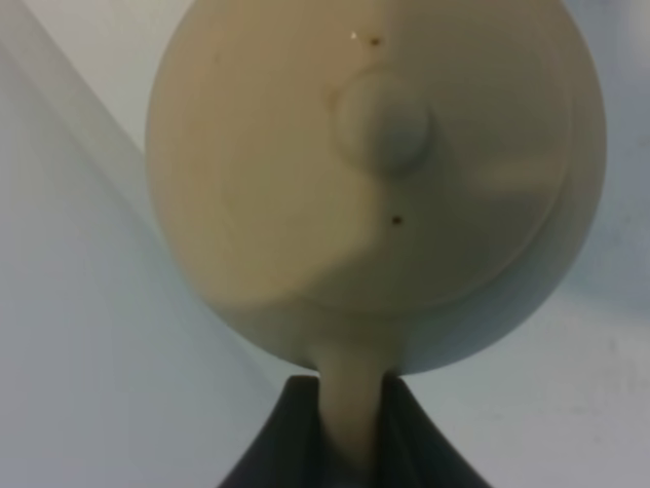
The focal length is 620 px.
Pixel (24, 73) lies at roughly 37.0 centimeters from the camera.
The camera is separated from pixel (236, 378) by 39.9 centimeters.
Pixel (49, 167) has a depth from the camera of 36.9 centimeters.
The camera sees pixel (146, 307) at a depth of 38.0 centimeters.
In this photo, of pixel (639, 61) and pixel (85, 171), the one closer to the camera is pixel (639, 61).
